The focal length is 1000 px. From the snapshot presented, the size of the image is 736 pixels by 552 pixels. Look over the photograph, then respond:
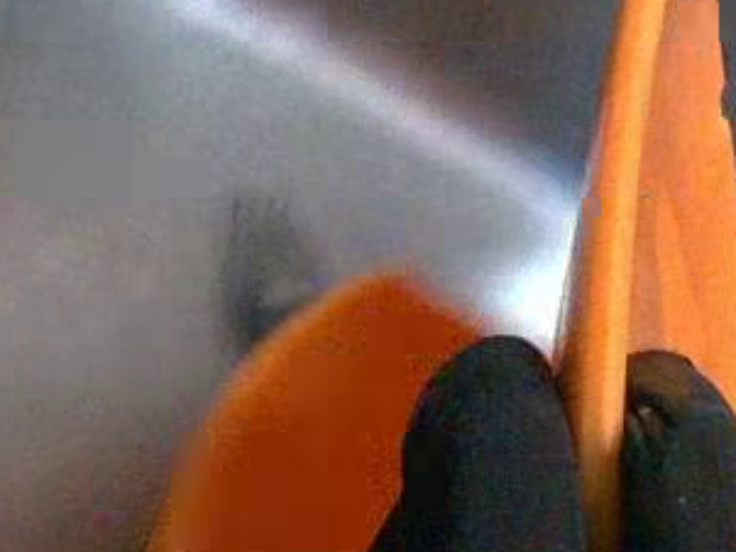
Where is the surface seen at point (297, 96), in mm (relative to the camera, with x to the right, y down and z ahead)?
(-20, -53, 301)

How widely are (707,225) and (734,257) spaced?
16 mm

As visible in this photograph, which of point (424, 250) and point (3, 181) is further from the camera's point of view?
point (424, 250)

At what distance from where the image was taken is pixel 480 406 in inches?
2.90

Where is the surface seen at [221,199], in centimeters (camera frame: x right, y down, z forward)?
(-4.0, -2.1, 28.3)

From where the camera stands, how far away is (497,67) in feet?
1.017

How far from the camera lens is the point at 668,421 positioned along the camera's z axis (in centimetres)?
7.4

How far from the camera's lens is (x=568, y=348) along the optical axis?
0.276 ft

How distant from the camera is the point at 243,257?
280mm

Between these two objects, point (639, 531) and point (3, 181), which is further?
point (3, 181)

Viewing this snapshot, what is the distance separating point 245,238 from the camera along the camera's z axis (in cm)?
28.2

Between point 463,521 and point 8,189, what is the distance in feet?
0.680

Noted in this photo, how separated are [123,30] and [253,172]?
0.166ft

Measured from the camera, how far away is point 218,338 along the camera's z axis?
26.7cm

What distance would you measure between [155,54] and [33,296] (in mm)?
74

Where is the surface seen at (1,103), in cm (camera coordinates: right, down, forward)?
(-8.6, -4.1, 24.9)

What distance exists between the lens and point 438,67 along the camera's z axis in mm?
310

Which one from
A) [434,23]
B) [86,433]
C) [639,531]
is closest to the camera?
[639,531]

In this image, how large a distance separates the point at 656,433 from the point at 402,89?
0.250m

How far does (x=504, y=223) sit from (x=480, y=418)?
0.266 m

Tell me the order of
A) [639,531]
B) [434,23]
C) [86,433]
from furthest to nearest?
[434,23] > [86,433] > [639,531]

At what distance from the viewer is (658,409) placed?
0.076 m

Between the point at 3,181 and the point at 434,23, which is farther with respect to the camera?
the point at 434,23
